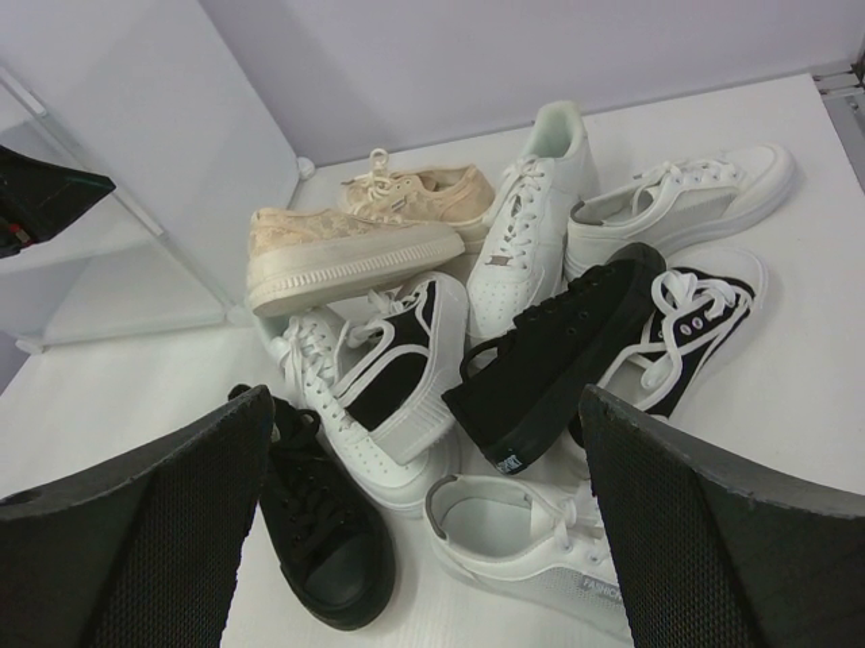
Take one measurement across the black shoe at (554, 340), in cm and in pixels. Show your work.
Actual size ≈ 7.4 cm
Edges: (523, 312), (598, 379)
Size in the image = sqrt((598 - 523)^2 + (379 - 312)^2) = 101 px
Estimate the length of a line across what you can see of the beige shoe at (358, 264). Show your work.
Actual size ≈ 17.6 cm
Edges: (249, 262), (434, 266)
Size in the image = sqrt((434 - 249)^2 + (266 - 262)^2) = 185 px
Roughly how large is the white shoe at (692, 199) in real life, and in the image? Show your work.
Actual size ≈ 22.6 cm
Edges: (568, 242), (794, 166)
Size in the image = sqrt((794 - 568)^2 + (242 - 166)^2) = 238 px
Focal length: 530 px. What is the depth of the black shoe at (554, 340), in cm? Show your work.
Depth = focal length * actual size / size in the image = 530 * 7.4 / 101 = 38.8 cm
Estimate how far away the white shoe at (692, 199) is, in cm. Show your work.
Depth = focal length * actual size / size in the image = 530 * 22.6 / 238 = 50.3 cm
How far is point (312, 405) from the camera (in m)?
0.466
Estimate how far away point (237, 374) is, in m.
0.633
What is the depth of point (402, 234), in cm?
51.3
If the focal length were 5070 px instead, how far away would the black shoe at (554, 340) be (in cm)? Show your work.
Depth = focal length * actual size / size in the image = 5070 * 7.4 / 101 = 371.5 cm
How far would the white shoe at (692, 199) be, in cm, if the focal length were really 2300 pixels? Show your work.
Depth = focal length * actual size / size in the image = 2300 * 22.6 / 238 = 218.4 cm
